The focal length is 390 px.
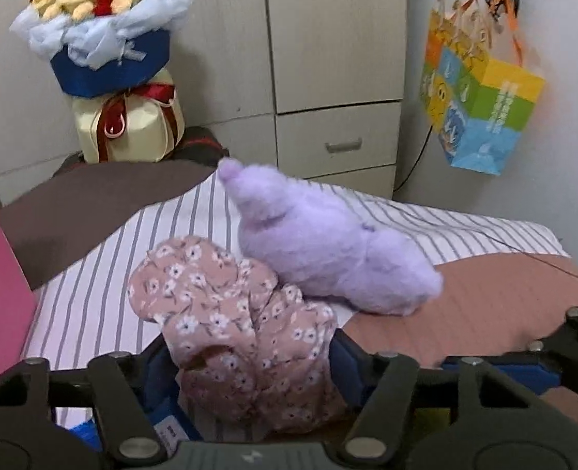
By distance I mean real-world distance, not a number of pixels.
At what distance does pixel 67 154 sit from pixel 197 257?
79.0cm

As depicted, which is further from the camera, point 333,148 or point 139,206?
point 333,148

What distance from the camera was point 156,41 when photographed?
0.498 metres

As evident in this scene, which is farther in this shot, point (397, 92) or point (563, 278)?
point (397, 92)

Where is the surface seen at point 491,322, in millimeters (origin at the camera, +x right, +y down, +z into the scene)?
(117, 49, 196)

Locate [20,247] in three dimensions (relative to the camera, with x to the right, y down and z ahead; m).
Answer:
(-0.203, 0.009, 0.243)

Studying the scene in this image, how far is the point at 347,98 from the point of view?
0.893m

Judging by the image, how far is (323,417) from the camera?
0.438ft

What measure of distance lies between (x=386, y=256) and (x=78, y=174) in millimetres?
331

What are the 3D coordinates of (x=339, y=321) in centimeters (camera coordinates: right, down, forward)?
(2.6, 4.4, 19.5)

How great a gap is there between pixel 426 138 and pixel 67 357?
36.65 inches

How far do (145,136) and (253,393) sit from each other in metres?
0.558

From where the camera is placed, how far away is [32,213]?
28.4 centimetres

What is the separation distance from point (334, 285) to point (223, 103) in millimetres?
723

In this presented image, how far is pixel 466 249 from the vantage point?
247mm

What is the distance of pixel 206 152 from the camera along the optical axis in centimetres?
68.3

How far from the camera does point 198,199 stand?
30.2 cm

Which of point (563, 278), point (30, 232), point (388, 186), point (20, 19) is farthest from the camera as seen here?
point (388, 186)

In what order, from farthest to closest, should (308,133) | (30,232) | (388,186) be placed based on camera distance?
(388,186) > (308,133) > (30,232)

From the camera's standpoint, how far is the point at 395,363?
0.096m

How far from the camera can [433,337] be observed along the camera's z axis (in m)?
0.188

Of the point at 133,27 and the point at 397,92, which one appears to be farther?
the point at 397,92

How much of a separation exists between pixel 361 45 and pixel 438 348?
0.812 meters
